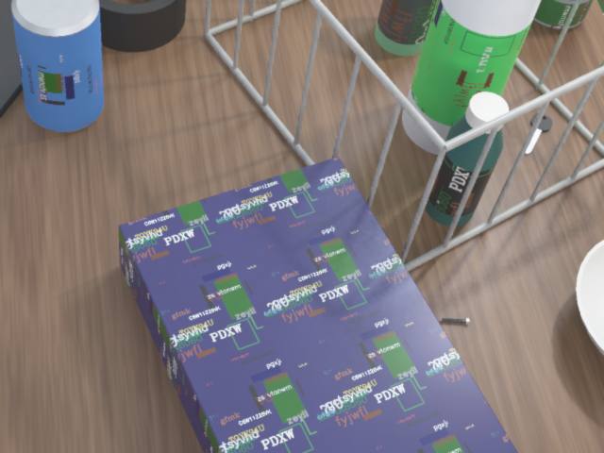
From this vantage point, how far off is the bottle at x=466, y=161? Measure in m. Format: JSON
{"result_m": 0.813}
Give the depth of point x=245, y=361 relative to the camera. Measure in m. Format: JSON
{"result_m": 0.725}
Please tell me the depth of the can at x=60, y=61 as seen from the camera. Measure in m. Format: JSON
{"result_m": 0.814}
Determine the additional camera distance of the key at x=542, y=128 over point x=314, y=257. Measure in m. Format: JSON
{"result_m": 0.173}
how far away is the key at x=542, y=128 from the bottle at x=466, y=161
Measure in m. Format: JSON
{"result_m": 0.172}
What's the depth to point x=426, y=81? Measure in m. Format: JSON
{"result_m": 0.875}
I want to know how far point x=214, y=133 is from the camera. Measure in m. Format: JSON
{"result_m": 0.908}
